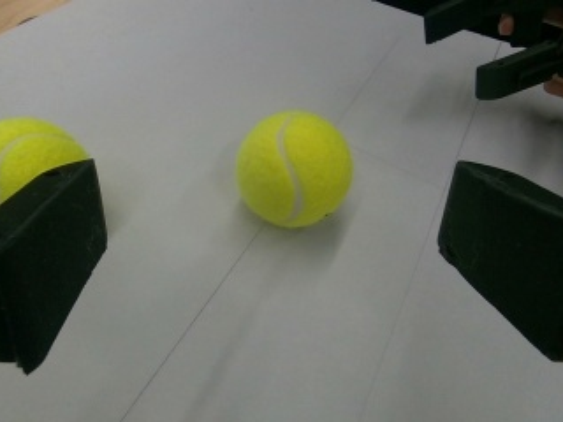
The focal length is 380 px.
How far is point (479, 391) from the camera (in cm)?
18.6
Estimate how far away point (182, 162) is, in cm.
26.2
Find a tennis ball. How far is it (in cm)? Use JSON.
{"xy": [292, 162], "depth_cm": 19.2}
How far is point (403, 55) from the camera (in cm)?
37.5
